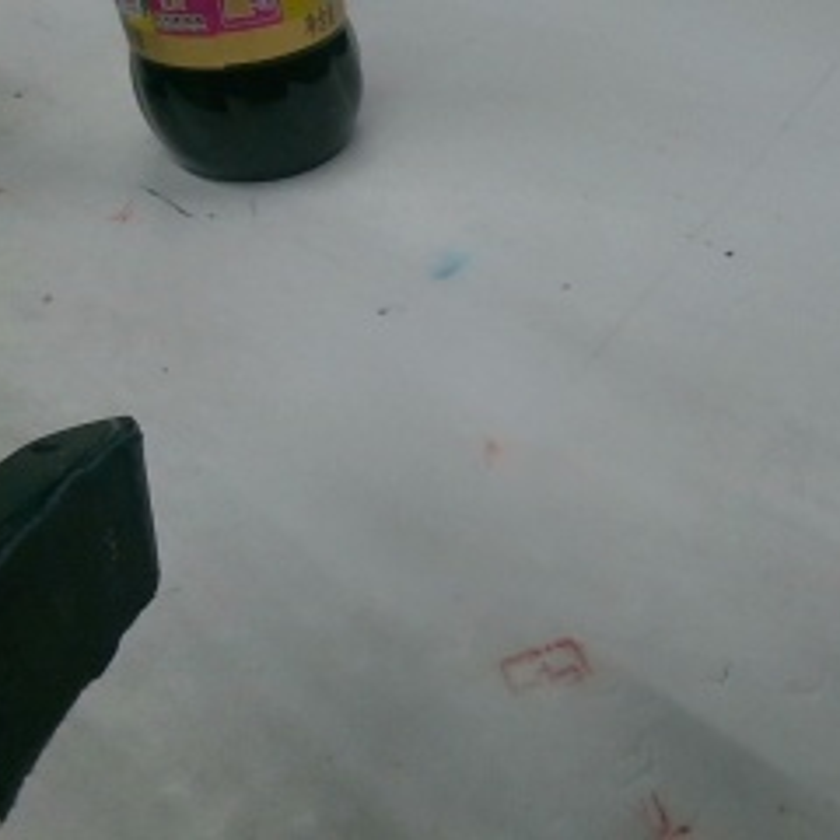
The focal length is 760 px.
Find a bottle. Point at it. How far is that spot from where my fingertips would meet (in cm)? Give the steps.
Where the fingertips would meet: pixel (520, 463), depth ≈ 11.2 cm
Bottle: pixel (246, 113), depth ≈ 20.8 cm
Ahead = object depth − fingertip depth = 20.8 − 11.2 = 9.6 cm
Right of the fingertips ≈ -6.7 cm
Down from the fingertips ≈ -9.0 cm
Distance = √(ahead² + right² + down²) = √(9.6² + (-6.7)² + (-9.0)²) = 14.8 cm
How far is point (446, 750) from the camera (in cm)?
11.9
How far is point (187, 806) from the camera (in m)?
0.114
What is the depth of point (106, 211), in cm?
21.6
